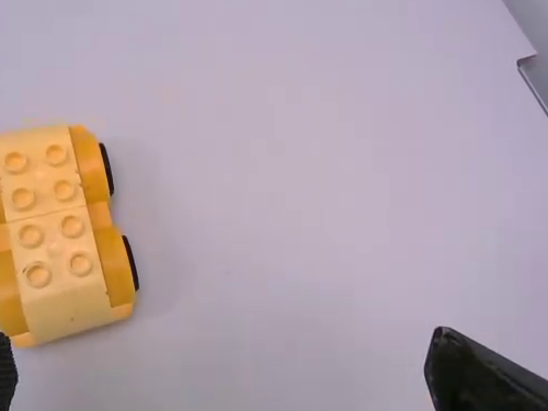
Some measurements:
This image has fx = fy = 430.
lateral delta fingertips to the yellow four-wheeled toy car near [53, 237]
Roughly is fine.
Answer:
7 cm left, approximately.
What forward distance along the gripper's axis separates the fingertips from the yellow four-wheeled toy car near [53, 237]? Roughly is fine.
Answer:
8 cm in the pointing direction.
